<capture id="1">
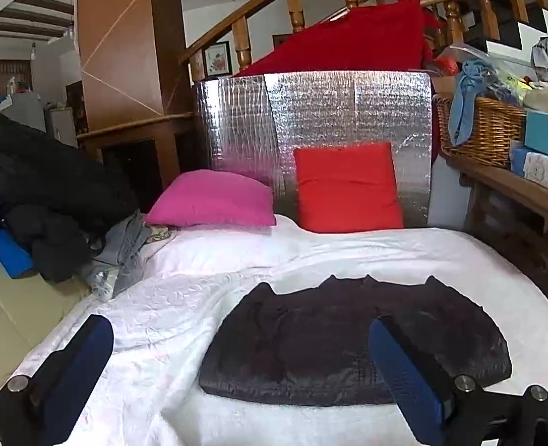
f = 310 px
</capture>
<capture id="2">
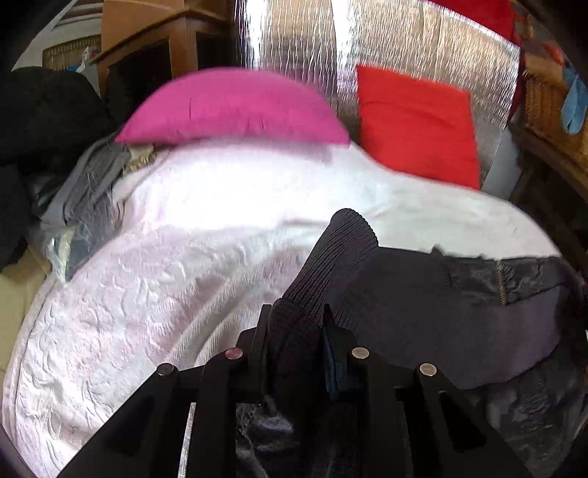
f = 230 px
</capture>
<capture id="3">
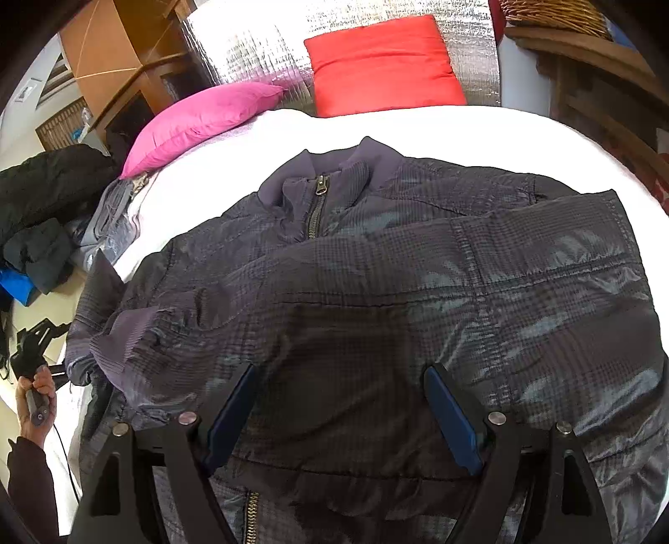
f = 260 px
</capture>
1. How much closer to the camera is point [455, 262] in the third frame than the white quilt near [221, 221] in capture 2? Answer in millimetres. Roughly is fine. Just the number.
181
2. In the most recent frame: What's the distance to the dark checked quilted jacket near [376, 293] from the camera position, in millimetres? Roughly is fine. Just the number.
146
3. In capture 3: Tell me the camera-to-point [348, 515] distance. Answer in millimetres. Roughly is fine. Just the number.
82
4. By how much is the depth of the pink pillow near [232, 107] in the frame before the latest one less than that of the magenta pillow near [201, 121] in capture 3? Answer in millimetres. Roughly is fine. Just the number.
108
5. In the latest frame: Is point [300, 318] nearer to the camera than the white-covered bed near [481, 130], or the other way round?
point [300, 318]
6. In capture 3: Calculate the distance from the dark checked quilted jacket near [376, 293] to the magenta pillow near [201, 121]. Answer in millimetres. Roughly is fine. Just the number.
492
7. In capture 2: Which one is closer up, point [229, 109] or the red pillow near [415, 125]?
point [229, 109]
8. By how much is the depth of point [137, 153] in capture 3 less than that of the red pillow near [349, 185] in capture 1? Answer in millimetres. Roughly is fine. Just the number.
745
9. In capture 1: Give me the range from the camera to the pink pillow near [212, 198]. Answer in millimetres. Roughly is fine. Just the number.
896
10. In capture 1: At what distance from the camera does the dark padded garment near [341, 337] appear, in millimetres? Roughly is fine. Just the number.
499
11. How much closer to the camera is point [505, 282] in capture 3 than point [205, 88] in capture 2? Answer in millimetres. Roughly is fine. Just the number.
128
